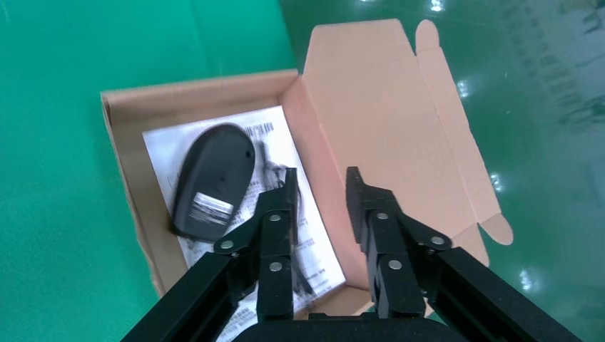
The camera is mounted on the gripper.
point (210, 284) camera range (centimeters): 8.2
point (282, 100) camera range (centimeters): 34.7
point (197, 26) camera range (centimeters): 32.8
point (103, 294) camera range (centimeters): 23.0
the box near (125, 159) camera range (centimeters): 26.0
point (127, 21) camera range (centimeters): 29.1
